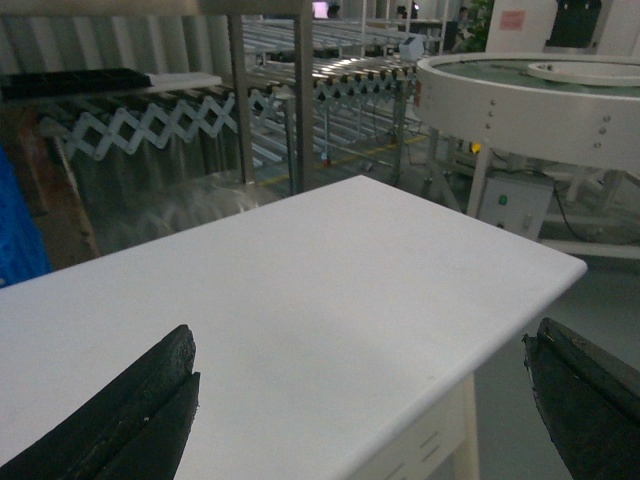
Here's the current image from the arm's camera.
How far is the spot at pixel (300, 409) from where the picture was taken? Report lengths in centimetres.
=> Close to 38.4 cm.
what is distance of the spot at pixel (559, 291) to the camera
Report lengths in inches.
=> About 21.8 in.
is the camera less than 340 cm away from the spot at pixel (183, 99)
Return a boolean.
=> true
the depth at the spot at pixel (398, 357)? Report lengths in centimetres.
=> Somewhere near 44.3 cm.
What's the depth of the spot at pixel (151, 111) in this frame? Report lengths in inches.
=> The depth is 56.3 in.
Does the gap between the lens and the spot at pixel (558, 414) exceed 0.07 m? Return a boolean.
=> true
